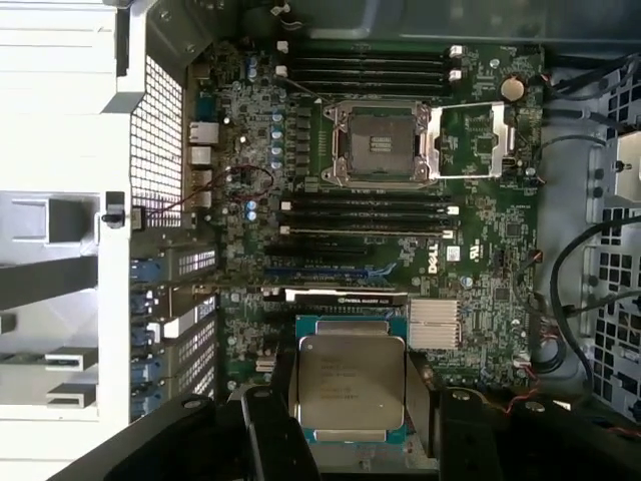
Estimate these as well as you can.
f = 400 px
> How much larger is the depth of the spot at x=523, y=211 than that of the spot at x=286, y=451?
27.4 centimeters
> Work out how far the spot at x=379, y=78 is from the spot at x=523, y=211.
17.6 centimeters
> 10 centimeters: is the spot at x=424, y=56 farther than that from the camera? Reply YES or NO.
YES
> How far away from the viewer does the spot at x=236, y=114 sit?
35.1 centimeters
